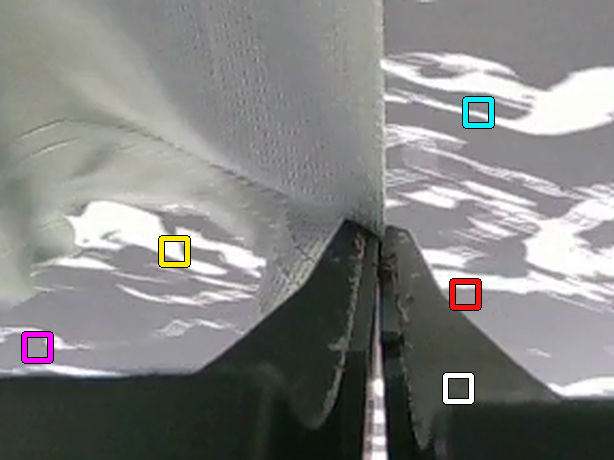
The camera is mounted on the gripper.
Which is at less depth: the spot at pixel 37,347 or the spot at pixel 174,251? the spot at pixel 174,251
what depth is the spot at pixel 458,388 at 8.0 centimetres
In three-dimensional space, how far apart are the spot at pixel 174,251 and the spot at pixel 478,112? 10.8 centimetres
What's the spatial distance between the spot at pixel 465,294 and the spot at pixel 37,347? 25.4 centimetres
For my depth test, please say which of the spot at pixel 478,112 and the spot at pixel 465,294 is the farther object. the spot at pixel 478,112
